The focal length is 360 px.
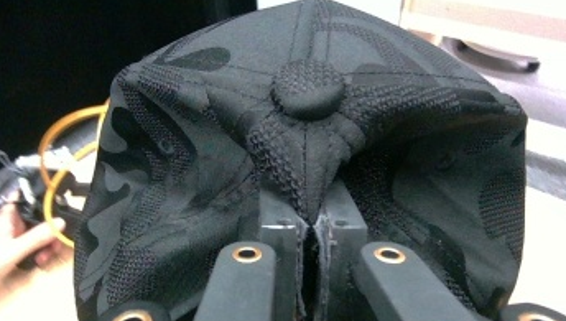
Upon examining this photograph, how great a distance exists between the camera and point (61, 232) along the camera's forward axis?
1.415 ft

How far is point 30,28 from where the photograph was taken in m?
1.214

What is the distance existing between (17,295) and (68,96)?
121.3cm

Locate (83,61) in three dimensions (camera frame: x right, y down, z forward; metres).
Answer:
(-0.802, -0.396, 1.408)

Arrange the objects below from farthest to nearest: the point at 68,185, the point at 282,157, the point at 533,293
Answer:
1. the point at 68,185
2. the point at 533,293
3. the point at 282,157

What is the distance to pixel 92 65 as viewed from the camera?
144.5 cm

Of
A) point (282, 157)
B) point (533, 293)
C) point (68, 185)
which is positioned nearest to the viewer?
point (282, 157)

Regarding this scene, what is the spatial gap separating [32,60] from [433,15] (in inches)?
58.94

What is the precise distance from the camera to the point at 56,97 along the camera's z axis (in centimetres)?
140.7

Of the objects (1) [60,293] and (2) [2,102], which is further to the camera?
(2) [2,102]

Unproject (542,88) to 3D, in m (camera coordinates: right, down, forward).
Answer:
(1.157, -0.323, 1.654)

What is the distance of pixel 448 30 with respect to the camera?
140.3cm

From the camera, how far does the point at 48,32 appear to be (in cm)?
126.2

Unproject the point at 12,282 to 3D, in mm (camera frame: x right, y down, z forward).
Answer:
(-365, 164, 457)

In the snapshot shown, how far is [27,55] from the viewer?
1251mm

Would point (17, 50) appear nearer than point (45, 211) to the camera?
No

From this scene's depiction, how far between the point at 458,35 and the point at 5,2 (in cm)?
158.4

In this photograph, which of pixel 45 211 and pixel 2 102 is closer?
pixel 45 211

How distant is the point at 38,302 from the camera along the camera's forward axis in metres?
0.434

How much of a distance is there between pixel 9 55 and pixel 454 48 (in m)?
1.992

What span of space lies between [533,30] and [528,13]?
0.064m

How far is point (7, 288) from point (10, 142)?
1187 mm

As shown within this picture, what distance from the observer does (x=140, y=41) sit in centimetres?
154.7
